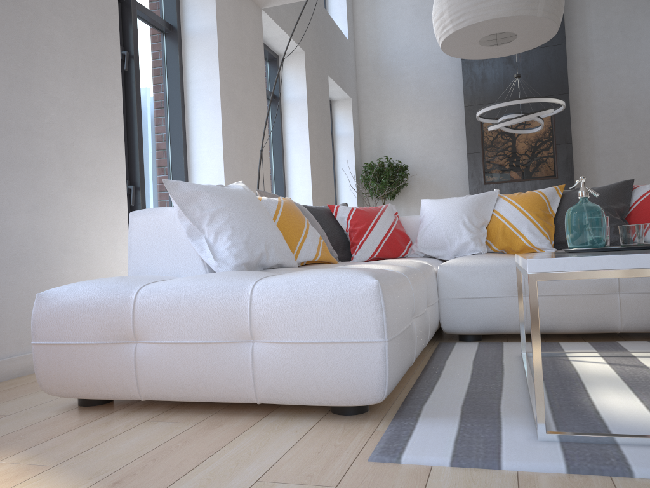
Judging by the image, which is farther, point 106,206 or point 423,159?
point 423,159

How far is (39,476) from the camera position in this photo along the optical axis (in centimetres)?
132

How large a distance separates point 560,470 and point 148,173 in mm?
3919

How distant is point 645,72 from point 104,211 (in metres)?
8.15

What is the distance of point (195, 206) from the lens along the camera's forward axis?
89.9 inches

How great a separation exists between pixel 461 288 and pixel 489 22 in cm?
124

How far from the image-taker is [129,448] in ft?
4.88

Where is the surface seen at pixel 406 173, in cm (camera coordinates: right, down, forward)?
(130, -112, 895)

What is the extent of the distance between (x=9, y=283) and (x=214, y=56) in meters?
2.81

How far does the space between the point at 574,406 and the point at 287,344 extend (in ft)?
2.76

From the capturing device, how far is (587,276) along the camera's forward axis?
1309mm

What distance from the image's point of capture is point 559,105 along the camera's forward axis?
8.31 m

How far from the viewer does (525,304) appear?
2.72 meters

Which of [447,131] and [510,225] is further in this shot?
[447,131]

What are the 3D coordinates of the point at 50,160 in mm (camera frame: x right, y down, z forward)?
(-1395, -424, 2861)

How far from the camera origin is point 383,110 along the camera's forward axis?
9.42m

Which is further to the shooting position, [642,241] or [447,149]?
[447,149]

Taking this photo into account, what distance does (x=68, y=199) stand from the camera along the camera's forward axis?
9.72 feet

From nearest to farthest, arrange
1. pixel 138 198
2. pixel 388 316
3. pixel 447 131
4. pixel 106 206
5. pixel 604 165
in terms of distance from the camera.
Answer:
pixel 388 316, pixel 106 206, pixel 138 198, pixel 604 165, pixel 447 131

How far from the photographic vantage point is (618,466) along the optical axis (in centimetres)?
117

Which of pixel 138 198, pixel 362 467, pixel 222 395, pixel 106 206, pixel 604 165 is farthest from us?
pixel 604 165

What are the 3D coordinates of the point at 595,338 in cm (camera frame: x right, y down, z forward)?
(134, 47, 279)

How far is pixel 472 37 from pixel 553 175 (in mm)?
6271
